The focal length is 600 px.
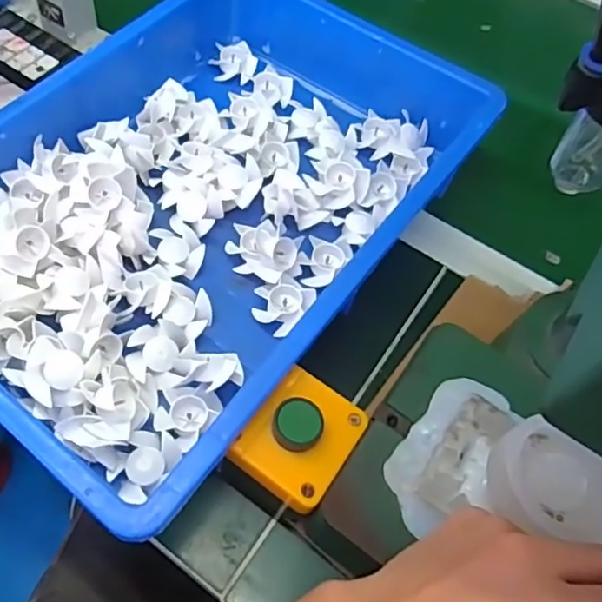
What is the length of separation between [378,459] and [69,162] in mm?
312

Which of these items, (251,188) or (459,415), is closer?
(459,415)

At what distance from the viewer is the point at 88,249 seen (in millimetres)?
426

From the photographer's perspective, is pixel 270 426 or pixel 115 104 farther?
pixel 115 104

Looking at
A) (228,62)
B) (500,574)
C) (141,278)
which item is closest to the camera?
(500,574)

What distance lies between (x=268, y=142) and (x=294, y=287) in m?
0.143

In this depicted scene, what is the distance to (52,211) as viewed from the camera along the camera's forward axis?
0.435 meters

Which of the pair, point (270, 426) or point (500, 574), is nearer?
point (500, 574)

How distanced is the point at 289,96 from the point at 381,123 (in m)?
0.090

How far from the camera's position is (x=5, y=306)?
0.373 metres

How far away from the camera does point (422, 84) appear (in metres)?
0.527

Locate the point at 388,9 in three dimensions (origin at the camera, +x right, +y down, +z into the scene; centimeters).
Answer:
(14.2, -47.6, 99.0)

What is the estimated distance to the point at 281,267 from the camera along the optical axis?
45.4 centimetres

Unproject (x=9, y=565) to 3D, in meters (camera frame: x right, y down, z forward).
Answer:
(-0.524, 0.474, 1.050)

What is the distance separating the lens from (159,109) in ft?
1.634

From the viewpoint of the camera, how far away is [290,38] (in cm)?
57.3

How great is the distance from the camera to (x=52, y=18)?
556 mm

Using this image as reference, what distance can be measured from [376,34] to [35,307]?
0.361m

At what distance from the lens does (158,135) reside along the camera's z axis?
509 mm

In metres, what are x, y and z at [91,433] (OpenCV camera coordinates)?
(-0.127, 0.080, 0.356)

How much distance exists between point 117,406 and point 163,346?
0.180ft

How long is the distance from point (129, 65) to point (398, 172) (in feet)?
0.809

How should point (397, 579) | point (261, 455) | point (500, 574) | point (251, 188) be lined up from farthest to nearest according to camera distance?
point (251, 188) → point (261, 455) → point (397, 579) → point (500, 574)
